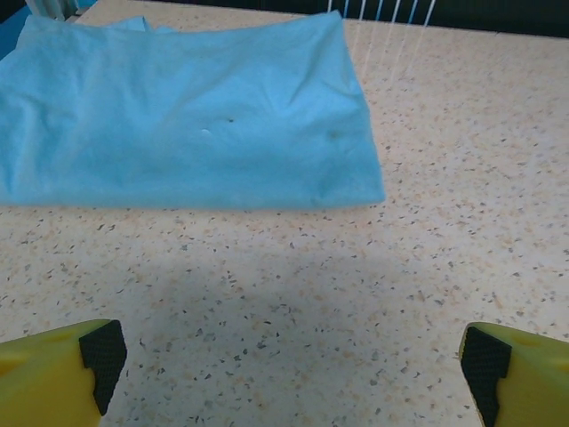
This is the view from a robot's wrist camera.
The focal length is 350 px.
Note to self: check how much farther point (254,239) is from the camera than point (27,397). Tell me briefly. By about 13.7 centimetres.
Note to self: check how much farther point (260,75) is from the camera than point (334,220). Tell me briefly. By about 4.1 centimetres.
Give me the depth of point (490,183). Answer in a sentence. The camera is 23.2 centimetres from point (490,183).
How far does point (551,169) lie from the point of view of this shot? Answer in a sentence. I'd say 24.3 centimetres.
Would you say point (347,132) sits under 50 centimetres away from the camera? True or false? true
